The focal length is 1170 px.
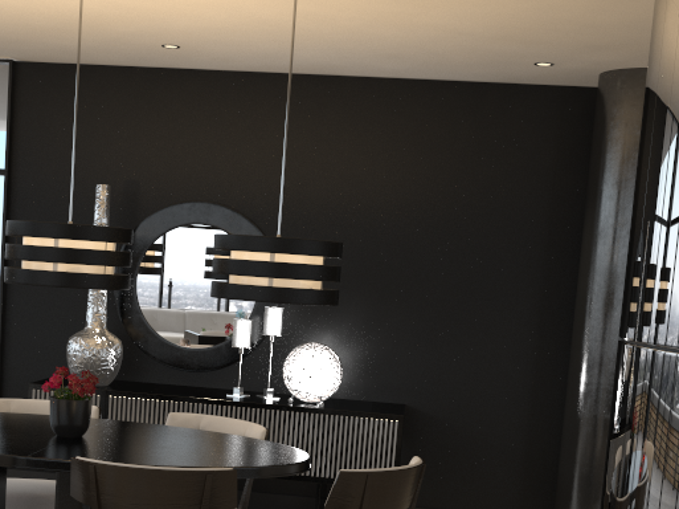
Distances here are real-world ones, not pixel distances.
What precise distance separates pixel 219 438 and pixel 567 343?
2773 mm

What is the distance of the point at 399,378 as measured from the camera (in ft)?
23.9

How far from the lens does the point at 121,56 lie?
7.10 m

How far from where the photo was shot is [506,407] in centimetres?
723

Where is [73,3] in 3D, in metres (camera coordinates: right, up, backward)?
(-1.27, 1.19, -5.69)

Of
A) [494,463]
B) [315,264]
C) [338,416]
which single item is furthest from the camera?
[494,463]

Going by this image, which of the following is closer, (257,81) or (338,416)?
(338,416)

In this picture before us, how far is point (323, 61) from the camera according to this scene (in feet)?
22.6

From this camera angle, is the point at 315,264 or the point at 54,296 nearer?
the point at 315,264

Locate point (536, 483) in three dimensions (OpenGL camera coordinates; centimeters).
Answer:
(122, -141, -721)

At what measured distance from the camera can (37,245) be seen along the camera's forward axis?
186 inches

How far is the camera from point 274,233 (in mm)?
7343

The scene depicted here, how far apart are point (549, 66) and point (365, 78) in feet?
3.85

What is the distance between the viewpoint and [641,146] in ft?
6.33

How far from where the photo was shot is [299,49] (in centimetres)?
657

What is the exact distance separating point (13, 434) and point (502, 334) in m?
3.37

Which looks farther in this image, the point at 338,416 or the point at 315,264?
the point at 338,416

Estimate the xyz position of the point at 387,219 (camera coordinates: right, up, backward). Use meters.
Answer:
(0.29, 0.21, -7.30)

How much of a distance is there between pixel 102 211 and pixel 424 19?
240cm

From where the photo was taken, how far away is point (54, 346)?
24.4 ft

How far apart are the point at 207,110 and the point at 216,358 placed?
154 cm

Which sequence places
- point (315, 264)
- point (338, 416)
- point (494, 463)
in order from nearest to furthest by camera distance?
point (315, 264) < point (338, 416) < point (494, 463)

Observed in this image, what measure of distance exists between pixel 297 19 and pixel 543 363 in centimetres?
271
